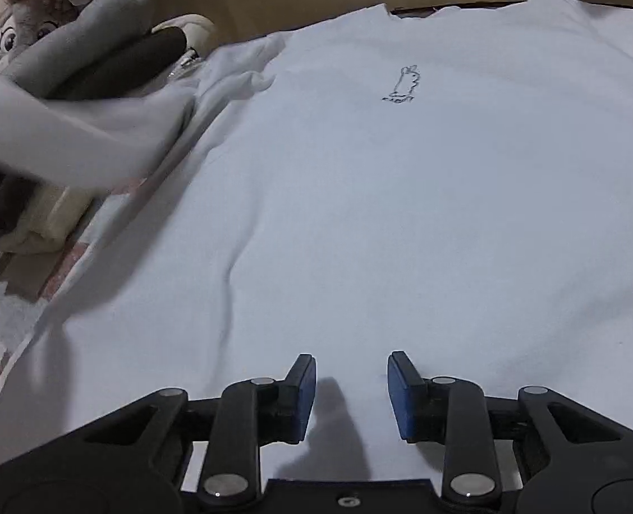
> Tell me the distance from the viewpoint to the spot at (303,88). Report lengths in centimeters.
33.1 cm
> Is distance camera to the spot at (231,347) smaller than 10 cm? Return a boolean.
False
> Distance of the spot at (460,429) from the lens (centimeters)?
7.4 cm
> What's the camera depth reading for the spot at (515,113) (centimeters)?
21.4 cm
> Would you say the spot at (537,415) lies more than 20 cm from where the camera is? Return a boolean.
False
